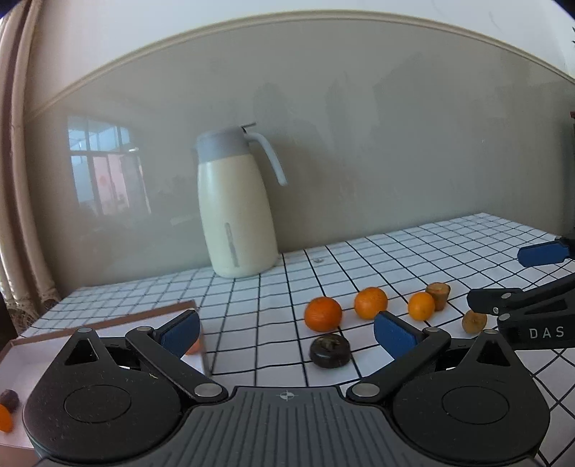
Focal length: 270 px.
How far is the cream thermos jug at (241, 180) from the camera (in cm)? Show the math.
Actual size ≈ 27.3 cm
Edges: (239, 126), (246, 275)
Size in pixels = √((246 − 239)² + (275 − 126)²) = 149 px
Distance = focal length × actual size ÷ size in pixels = 270 × 27.3 ÷ 149 = 49.5 cm
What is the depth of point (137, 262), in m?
0.591
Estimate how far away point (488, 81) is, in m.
0.520
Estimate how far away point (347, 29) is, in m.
0.481
